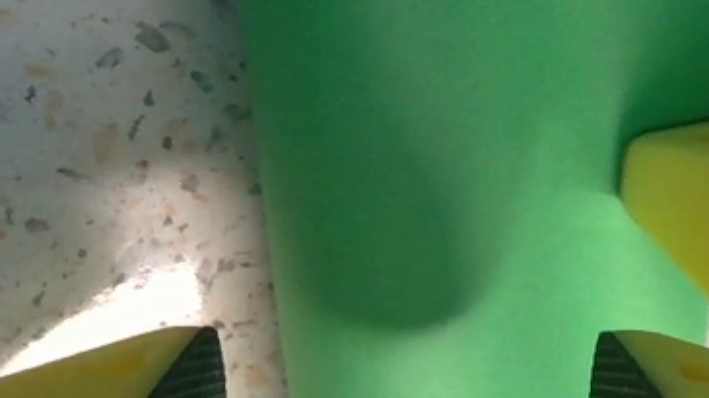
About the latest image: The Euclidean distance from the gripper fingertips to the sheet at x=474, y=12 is 1.9 inches.
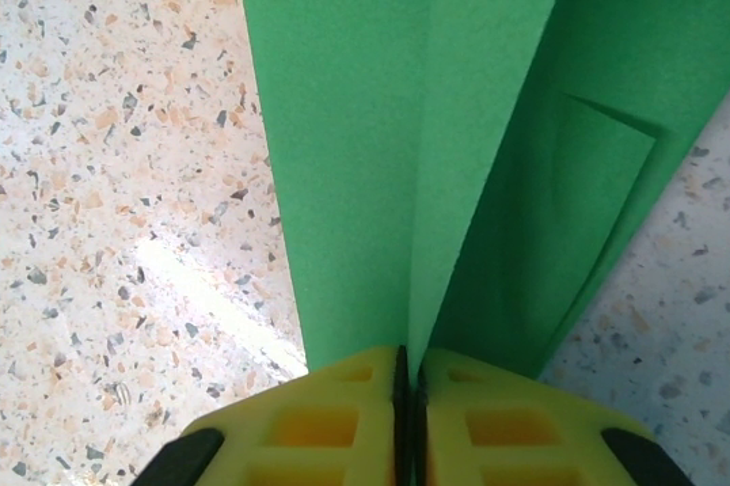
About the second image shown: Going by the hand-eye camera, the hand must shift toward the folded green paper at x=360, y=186 up.
